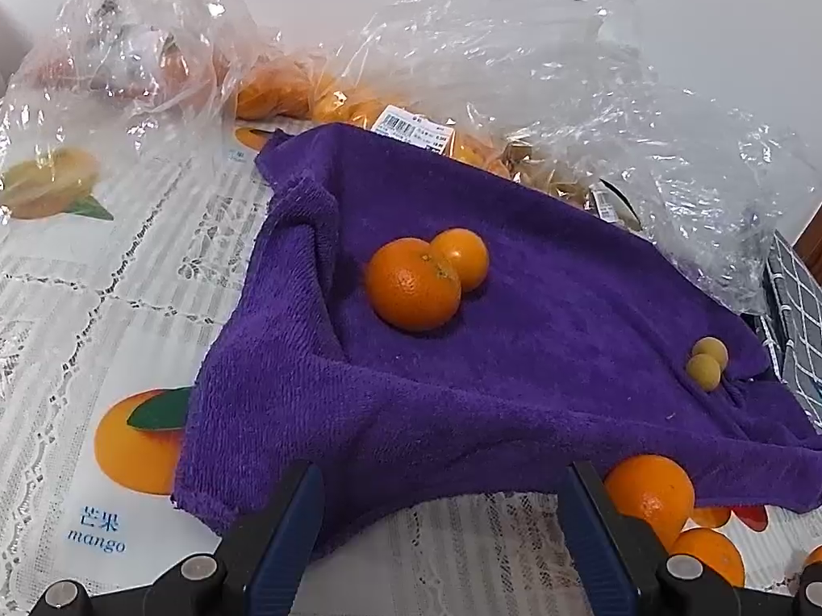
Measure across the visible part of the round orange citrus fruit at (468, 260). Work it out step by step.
True size ≈ 3.1 cm
Edges: (447, 229), (483, 280)
Size in the image = √((483 − 447)² + (280 − 229)²) = 62 px
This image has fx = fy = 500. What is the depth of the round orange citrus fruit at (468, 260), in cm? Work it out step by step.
Depth = focal length × true size / size in the image = 500 × 3.1 / 62 = 25.0 cm
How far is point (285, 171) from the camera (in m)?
0.258
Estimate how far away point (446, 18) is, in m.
0.352
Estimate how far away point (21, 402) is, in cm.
11.3
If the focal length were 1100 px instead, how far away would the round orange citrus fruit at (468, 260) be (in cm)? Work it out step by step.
Depth = focal length × true size / size in the image = 1100 × 3.1 / 62 = 55.0 cm
